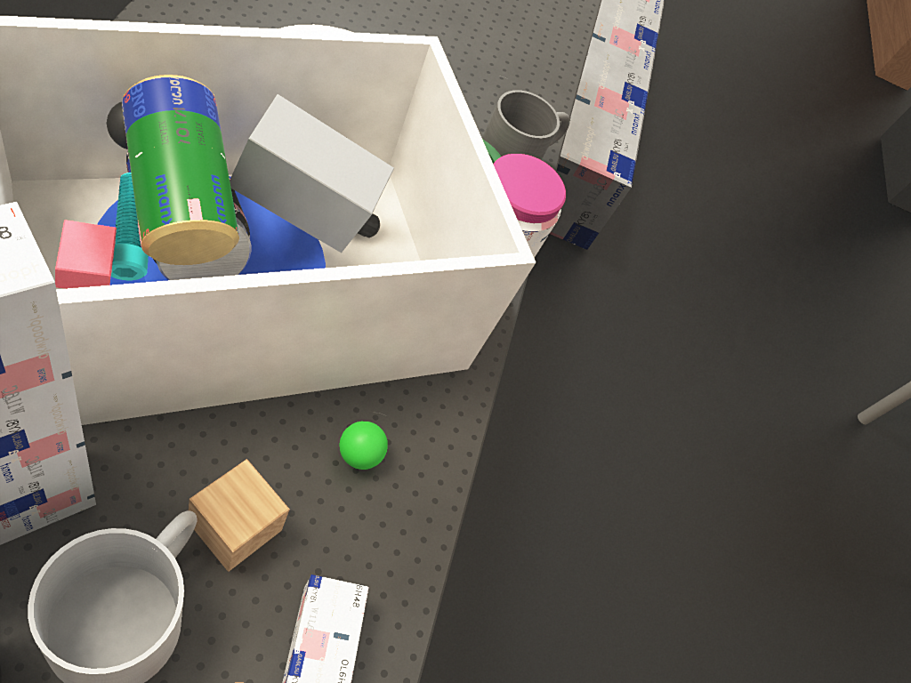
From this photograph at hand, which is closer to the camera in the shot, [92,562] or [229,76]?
[92,562]

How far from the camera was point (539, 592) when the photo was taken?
1.325 meters

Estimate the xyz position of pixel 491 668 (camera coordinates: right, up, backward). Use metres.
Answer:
(0.056, -0.512, -1.235)

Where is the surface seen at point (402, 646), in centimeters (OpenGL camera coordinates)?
(-4.0, -23.2, -60.1)

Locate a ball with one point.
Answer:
(363, 445)

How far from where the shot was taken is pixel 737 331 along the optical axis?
1802mm

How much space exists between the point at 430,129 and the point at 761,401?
1.231 m

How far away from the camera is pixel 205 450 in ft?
2.081

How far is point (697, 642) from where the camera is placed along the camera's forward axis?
4.477 feet

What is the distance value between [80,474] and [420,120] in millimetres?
439

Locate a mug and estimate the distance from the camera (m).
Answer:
(528,121), 0.910 m

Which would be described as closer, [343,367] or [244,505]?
[244,505]

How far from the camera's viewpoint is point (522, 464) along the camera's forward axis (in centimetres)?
144.5

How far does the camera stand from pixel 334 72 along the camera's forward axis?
2.345ft

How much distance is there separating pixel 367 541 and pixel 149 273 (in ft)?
0.994

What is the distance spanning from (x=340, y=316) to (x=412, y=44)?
0.282 metres

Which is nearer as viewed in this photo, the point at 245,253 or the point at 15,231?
the point at 15,231

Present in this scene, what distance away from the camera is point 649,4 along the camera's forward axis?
2019 millimetres

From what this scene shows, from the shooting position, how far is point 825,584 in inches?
59.39
